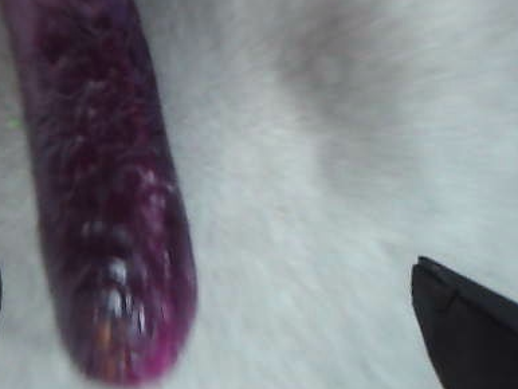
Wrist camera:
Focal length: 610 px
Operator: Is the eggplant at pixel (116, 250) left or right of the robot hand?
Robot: Left.
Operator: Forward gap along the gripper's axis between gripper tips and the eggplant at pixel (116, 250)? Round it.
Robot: 1 inch.
